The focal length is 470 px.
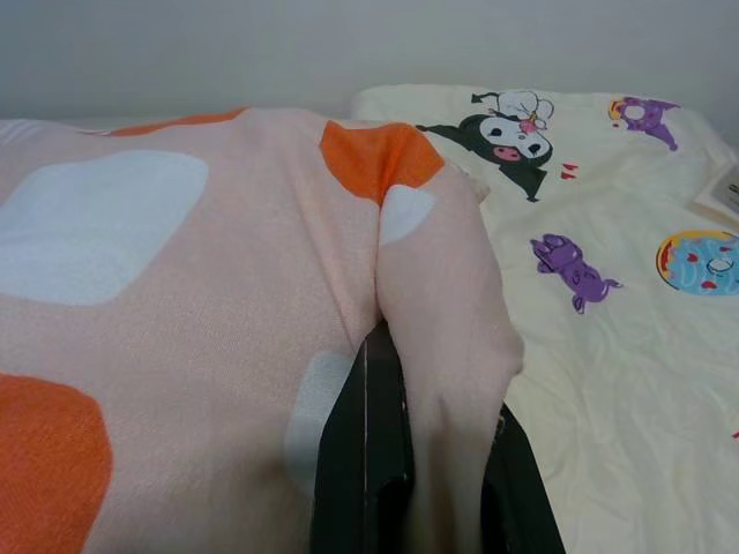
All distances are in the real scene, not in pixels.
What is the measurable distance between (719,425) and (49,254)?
1.721 feet

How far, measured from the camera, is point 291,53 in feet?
2.777

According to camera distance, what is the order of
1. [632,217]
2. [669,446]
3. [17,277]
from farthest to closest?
[632,217]
[669,446]
[17,277]

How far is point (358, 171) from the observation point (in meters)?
0.131

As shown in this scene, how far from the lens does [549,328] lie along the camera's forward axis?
1.575 feet

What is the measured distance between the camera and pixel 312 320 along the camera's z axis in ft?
0.330

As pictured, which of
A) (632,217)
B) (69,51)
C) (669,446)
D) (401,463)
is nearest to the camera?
(401,463)

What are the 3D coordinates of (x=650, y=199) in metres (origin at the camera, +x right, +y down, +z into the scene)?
(0.397, -0.103, 0.654)

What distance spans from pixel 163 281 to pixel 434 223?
6.0 centimetres

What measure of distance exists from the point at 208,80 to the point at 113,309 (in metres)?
0.905

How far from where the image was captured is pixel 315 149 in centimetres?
13.6

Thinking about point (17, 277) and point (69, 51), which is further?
point (69, 51)

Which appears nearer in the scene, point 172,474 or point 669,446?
point 172,474

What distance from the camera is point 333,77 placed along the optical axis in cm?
86.7

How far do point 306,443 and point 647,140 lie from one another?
2.721 ft

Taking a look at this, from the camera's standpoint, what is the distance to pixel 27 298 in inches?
3.49

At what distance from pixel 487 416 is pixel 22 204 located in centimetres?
11.6

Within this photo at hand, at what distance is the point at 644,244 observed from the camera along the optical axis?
1.942 ft

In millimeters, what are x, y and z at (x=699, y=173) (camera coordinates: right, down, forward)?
(493, -147, 693)

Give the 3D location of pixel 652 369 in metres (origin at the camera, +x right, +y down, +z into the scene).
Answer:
(0.283, 0.099, 0.463)

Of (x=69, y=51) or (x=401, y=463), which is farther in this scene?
(x=69, y=51)

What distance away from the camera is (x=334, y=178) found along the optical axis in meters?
0.128
